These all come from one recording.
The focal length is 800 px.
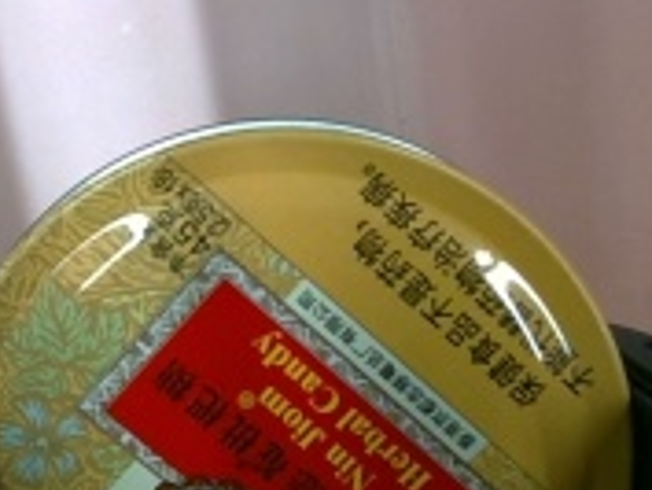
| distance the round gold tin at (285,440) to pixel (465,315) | 0.018 meters. |
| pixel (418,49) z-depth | 0.230 meters. |
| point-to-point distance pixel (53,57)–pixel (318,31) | 0.072 meters. |
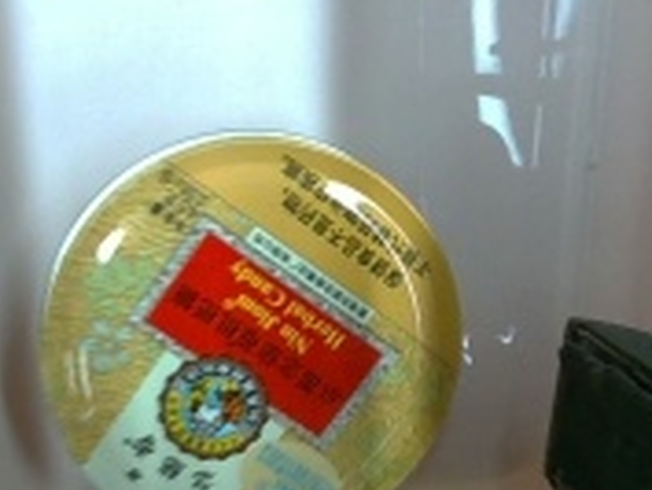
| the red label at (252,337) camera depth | 0.127 meters. |
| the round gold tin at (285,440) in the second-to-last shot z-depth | 0.067 meters. |
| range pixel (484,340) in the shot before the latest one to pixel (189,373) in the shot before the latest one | 0.025 meters. |
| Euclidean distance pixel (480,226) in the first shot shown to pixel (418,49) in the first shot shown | 0.170 meters. |
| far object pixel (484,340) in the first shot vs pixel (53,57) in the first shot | Pixel (53,57) in the first shot. |
